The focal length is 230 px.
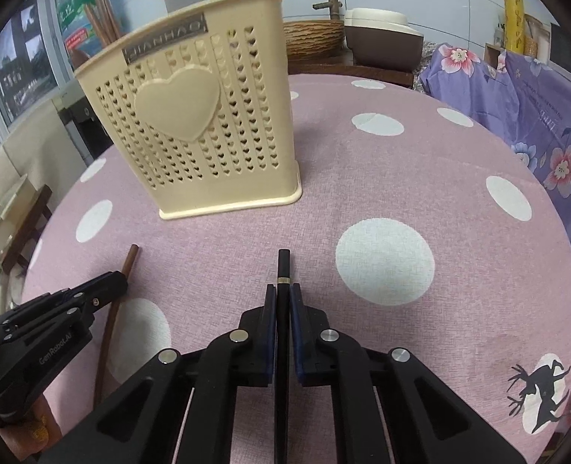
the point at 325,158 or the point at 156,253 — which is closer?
the point at 156,253

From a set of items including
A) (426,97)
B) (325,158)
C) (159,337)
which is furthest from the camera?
(426,97)

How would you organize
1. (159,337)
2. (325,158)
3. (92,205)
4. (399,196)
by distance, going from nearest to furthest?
(159,337) < (399,196) < (325,158) < (92,205)

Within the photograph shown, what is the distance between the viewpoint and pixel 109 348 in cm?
11.7

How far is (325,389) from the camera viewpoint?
0.325ft

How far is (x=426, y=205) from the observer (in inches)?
6.58

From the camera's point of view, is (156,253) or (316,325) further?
(156,253)

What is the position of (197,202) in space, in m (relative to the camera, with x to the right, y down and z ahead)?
(-0.073, -0.025, 0.183)

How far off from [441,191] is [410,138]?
9.5 cm

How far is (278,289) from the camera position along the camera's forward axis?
12.9 cm

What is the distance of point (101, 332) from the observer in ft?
0.417

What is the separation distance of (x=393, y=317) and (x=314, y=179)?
0.133 meters

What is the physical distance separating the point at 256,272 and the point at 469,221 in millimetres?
180

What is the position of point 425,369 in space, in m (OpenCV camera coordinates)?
(0.044, 0.043, 0.053)

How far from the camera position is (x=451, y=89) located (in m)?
0.418

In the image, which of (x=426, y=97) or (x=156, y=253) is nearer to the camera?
(x=156, y=253)

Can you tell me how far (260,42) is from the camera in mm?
88

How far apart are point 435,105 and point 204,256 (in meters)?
0.432

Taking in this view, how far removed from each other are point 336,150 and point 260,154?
10.9cm

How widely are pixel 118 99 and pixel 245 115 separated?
87mm

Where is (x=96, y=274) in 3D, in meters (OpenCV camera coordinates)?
(-0.181, 0.041, 0.163)

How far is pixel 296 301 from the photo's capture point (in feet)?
0.332

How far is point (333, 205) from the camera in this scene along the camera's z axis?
178 millimetres
